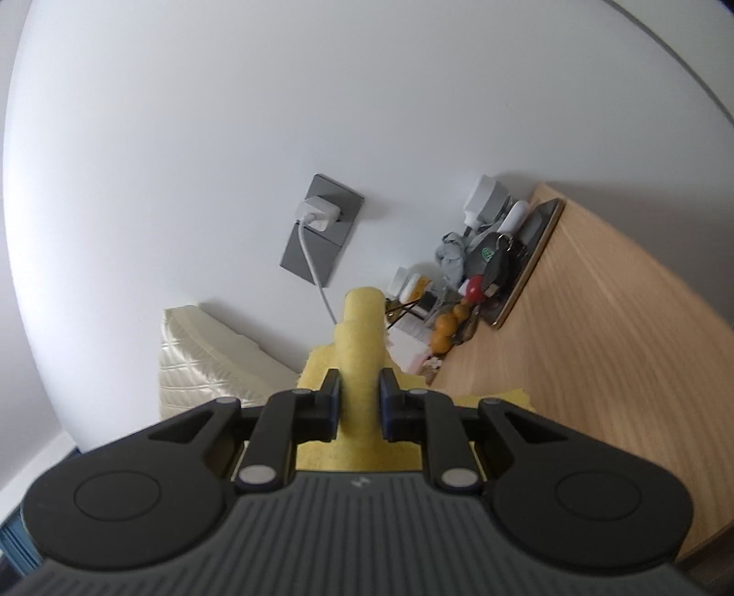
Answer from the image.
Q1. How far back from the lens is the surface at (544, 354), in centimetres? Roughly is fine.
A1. The depth is 20 cm.

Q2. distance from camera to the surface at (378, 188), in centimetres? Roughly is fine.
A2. About 48 cm.

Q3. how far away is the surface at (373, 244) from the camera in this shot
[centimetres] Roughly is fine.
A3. Estimated at 52 cm.

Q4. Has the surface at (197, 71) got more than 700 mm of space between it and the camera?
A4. No.

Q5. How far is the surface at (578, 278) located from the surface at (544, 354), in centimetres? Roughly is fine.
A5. I get 6 cm.

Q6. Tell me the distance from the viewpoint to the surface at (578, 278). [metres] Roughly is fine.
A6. Its depth is about 0.20 m.

